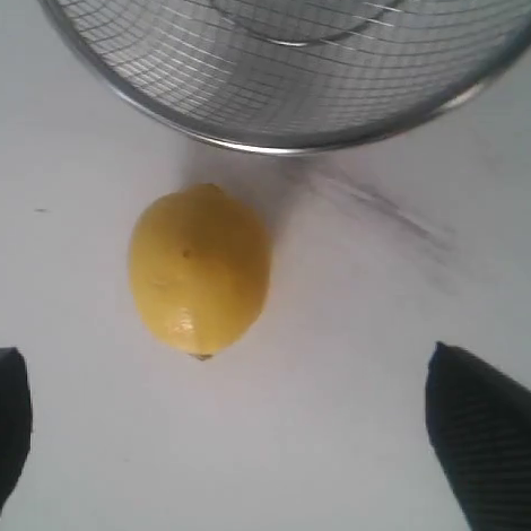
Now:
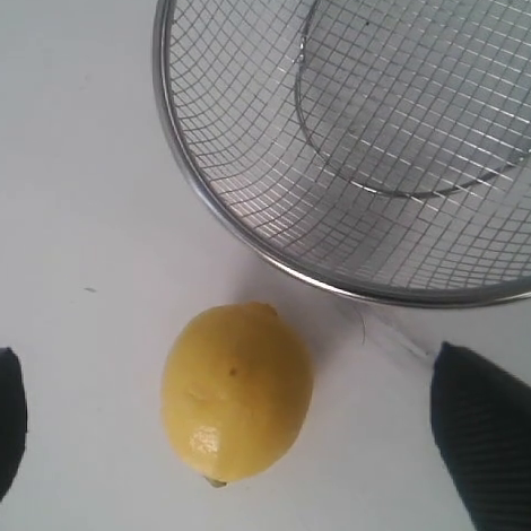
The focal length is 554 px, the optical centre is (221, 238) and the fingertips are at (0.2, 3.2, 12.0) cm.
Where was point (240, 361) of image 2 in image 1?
[190, 242]
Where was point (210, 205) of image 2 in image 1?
[120, 92]
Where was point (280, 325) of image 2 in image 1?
[225, 201]
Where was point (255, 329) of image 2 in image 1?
[198, 210]
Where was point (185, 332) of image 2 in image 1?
[137, 228]
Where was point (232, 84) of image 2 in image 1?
out of view
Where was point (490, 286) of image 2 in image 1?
[413, 109]
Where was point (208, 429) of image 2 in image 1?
[179, 310]
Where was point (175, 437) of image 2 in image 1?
[151, 324]
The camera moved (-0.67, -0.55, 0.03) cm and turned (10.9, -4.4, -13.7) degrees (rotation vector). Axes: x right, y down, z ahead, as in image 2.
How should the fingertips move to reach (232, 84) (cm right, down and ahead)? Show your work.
In image 1: out of view, so can't triangulate
Depth by eye ≈ 25.9 cm
Right of the camera = (x - centre x) * depth / focal length = (232 - 221) * 25.9 / 554 = 0.5 cm
Down from the camera = (y - centre y) * depth / focal length = (84 - 238) * 25.9 / 554 = -7.2 cm
From the fingertips = (right, down, depth) - fingertips = (0.5, -7.2, 25.9) - (0.2, 3.2, 12.0) = (0.3, -10.4, 13.9) cm
Between the fingers? no
